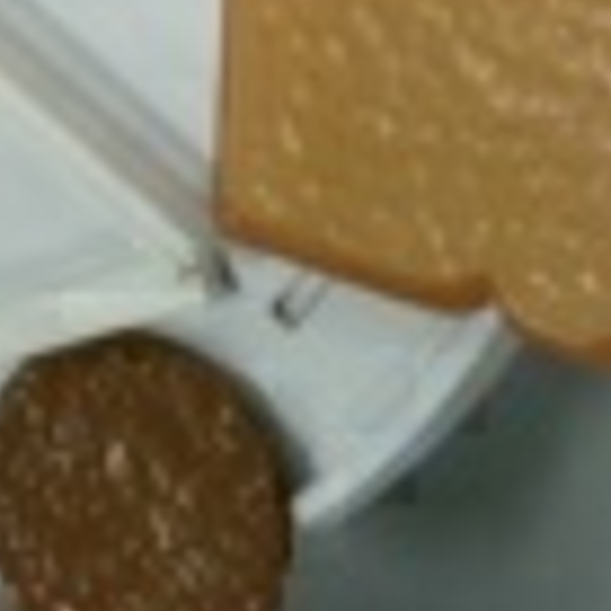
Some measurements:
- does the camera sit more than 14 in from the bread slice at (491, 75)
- No.
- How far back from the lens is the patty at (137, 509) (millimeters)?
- 263 mm.
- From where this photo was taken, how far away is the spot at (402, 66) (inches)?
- 8.0 in.
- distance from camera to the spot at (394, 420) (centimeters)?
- 23.5 cm.
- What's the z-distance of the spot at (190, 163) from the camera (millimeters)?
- 239 mm.
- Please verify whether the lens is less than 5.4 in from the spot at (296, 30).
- No.
